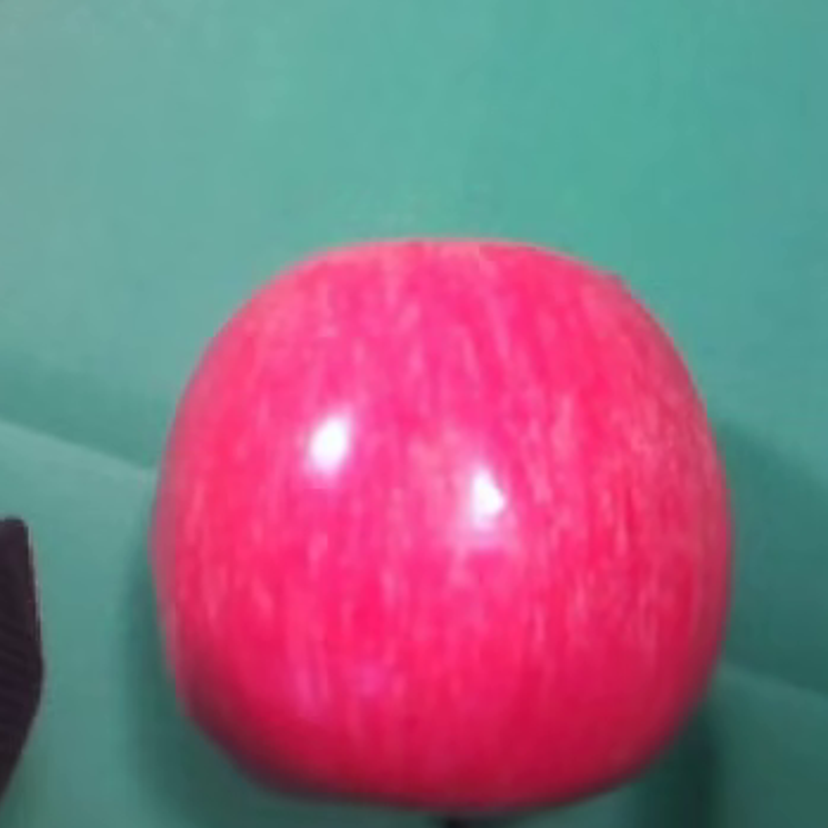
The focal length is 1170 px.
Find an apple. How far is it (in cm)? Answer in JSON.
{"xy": [444, 511], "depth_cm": 12.2}
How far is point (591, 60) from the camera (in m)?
0.209
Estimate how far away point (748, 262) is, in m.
0.202
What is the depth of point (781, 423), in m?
0.197
